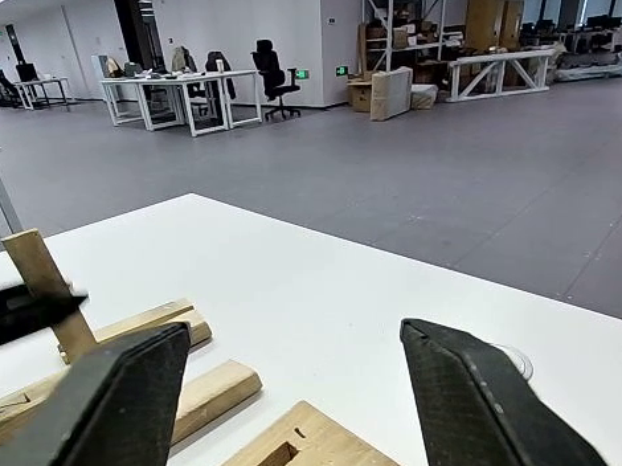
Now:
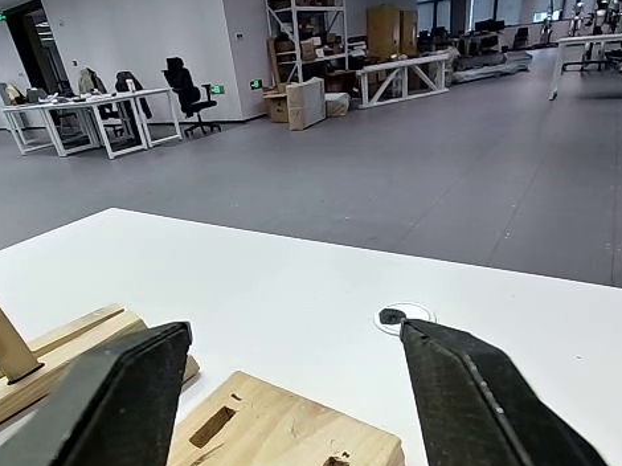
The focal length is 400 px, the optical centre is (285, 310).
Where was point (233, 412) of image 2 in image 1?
[296, 451]
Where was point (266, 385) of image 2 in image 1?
[333, 425]
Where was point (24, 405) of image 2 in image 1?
hidden
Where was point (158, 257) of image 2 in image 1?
[229, 253]
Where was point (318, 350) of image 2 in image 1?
[391, 386]
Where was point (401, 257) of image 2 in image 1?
[494, 287]
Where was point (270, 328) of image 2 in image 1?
[339, 351]
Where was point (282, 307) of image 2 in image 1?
[354, 328]
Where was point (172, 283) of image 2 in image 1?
[241, 284]
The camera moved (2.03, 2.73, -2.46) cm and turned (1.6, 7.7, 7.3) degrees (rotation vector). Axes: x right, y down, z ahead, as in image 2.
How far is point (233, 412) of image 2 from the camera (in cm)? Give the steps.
Match in image 1: (296, 451)
Lens distortion: small
Without the rotation = (296, 451) rotated by (-1.6, -7.7, -7.3) degrees = (261, 465)
Shift in y = 465 − 412 = 53 px
Pixels from centre = 465 − 310 = 155 px
Depth = (focal length × move down − pixels from centre × move ahead) ÷ shift = (400 × 2.73 − 155 × (-2.46)) ÷ 53 = (1092 − (-381.3)) ÷ 53 = 1473.3 ÷ 53 = 27.8 cm
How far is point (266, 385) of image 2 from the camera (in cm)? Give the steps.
Match in image 1: (333, 425)
Lens distortion: small
Without the rotation = (333, 425) rotated by (-1.6, -7.7, -7.3) degrees = (294, 432)
Shift in y = 432 − 385 = 47 px
Pixels from centre = 432 − 310 = 122 px
Depth = (focal length × move down − pixels from centre × move ahead) ÷ shift = (400 × 2.73 − 122 × (-2.46)) ÷ 47 = (1092 − (-300.12)) ÷ 47 = 1392.12 ÷ 47 = 29.6 cm
